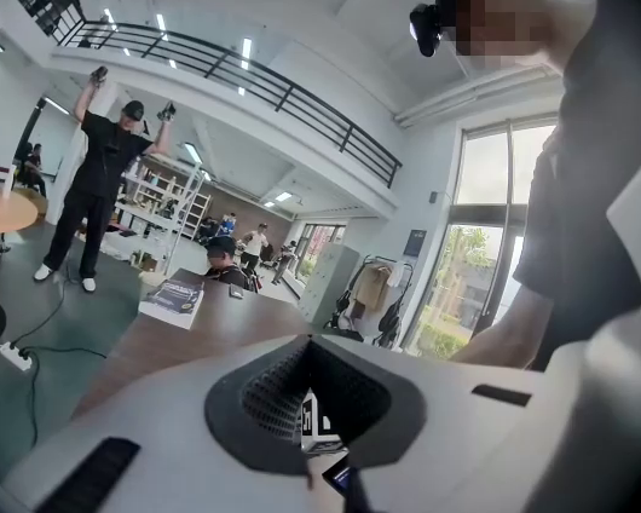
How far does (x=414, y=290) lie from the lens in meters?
2.60

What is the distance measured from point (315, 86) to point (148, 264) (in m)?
4.07

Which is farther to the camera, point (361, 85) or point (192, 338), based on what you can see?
point (361, 85)

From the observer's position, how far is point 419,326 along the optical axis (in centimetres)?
267.2

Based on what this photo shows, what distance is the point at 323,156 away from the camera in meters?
2.61

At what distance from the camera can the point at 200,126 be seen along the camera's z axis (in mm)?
2361

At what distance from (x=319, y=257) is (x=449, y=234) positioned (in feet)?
8.70

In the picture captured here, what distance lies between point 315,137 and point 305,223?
13.288 ft

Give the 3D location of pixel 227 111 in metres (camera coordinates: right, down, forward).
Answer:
(-1.240, -1.968, 1.862)

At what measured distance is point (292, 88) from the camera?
231.4 cm

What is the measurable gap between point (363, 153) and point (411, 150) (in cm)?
123.2

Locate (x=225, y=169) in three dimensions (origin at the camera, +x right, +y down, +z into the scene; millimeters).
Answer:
(-2877, -2624, 4748)

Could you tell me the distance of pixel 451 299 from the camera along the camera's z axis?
2396 mm

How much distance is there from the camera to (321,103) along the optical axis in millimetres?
2542

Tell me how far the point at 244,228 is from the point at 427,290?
5995 millimetres

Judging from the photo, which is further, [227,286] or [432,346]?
[432,346]

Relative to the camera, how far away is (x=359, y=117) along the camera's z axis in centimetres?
300.5

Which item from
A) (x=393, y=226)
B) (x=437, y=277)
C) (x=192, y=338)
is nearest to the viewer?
(x=192, y=338)

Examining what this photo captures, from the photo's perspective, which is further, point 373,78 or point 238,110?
point 373,78

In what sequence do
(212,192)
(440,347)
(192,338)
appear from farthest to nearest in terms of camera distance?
(212,192), (440,347), (192,338)

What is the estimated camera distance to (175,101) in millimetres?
1508

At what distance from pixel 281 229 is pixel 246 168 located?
2.69 metres

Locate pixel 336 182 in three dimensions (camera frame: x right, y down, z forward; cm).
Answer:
(27.8, -121.0, 282.5)
